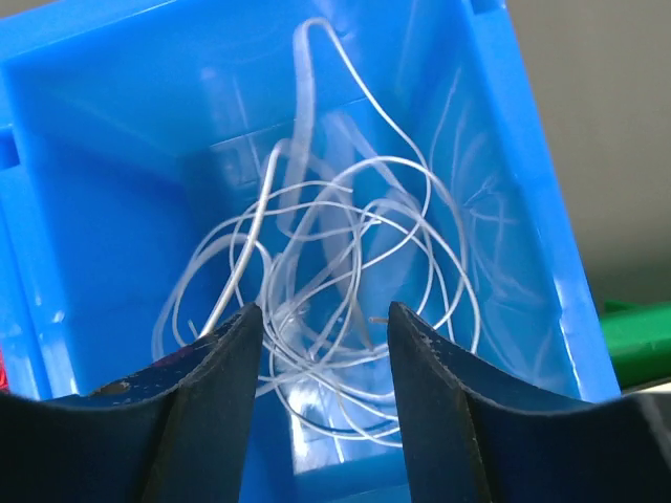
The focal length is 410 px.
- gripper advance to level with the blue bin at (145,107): 6.8 cm
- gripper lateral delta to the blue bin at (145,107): 7.1 cm left
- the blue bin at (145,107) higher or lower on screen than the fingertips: higher
